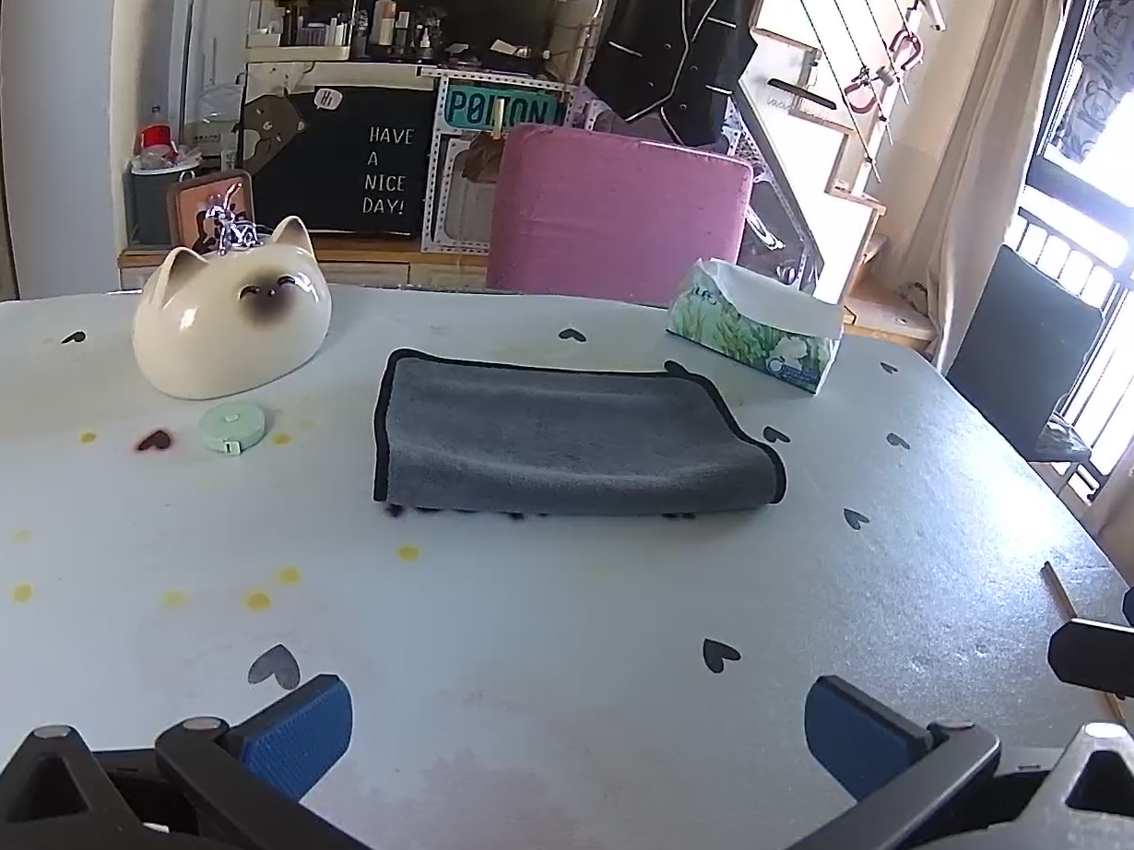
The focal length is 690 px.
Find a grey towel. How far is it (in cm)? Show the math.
Pixel: (465, 433)
Edges: (374, 427), (768, 446)
Apparent size = sqrt((768 - 374)^2 + (446 - 427)^2) = 394 px
True size ≈ 29.0 cm
Distance = focal length * true size / apparent size = 690 * 29.0 / 394 = 50.8 cm
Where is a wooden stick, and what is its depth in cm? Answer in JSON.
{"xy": [1048, 571], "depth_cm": 53.1}
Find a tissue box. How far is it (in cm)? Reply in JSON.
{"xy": [736, 312], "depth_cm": 64.2}
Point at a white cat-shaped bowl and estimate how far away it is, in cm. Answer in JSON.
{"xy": [218, 324], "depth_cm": 44.6}
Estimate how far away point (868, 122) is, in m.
1.911
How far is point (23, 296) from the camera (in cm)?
163.7
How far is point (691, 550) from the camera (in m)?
0.457
